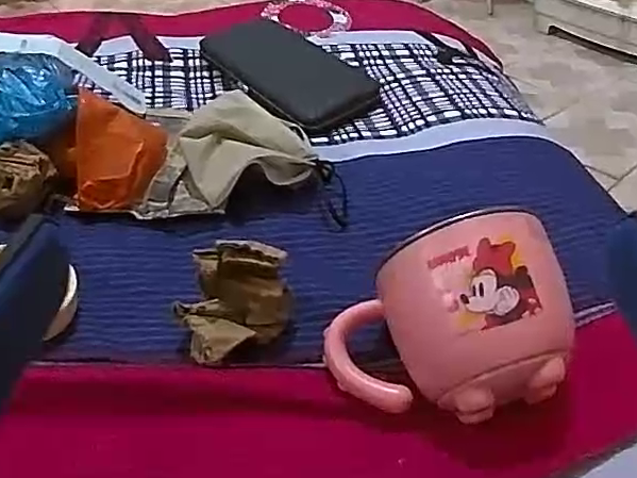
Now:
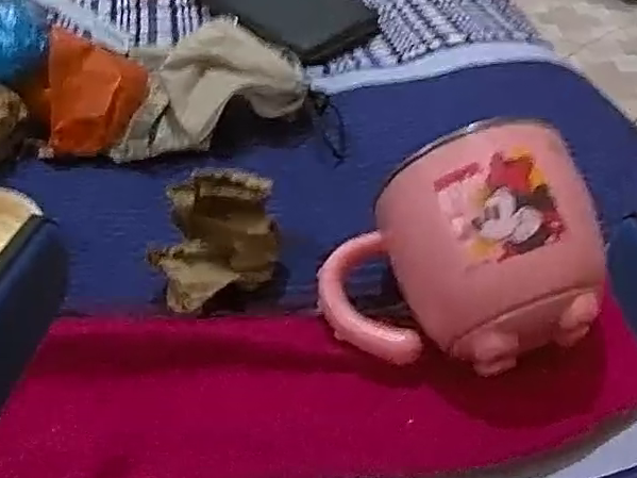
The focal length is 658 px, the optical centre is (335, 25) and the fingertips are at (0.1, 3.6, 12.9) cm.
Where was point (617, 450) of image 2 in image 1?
out of view
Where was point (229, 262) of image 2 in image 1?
[245, 319]
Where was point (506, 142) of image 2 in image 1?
[493, 229]
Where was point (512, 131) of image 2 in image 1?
[498, 219]
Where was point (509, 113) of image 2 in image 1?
[497, 198]
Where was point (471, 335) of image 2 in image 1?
[456, 391]
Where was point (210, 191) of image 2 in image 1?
[231, 257]
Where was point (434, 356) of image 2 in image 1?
[423, 406]
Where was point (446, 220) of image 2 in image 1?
[437, 295]
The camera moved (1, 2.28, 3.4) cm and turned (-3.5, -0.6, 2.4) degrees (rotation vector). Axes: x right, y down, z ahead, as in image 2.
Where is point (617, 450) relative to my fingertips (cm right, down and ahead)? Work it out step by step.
In image 1: out of view, so can't triangulate
Depth ≈ 16.8 cm
Right of the camera ≈ 9.3 cm
Down from the camera ≈ 14.0 cm
From the fingertips = (right, down, depth) - fingertips = (9.3, 14.0, 16.8) - (0.1, 3.6, 12.9) = (9.2, 10.4, 3.9) cm
Is that point where the fingertips would close? no
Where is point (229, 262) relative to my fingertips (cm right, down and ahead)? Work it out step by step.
In image 1: (245, 319)
Lens distortion: significant, but it mostly cancels in the depth
Corrected for the turn = (245, 319) rotated by (3.5, 0.6, -2.4) degrees = (265, 275)
Disparity in x = 265 - 229 = 36 px
Pixels from centre = 265 - 335 = -70 px
Depth = (focal length * move right - pixels from centre * move ahead) / disparity = (658 * 1 - (-70) * 3.4) / 36 = (658 - (-238)) / 36 = 896 / 36 = 24.9 cm
Right of the camera ≈ -4.3 cm
Down from the camera ≈ 9.5 cm
From the fingertips = (right, down, depth) - fingertips = (-4.3, 9.5, 24.9) - (0.1, 3.6, 12.9) = (-4.4, 5.9, 12.0) cm
Is that point where the fingertips would close? no
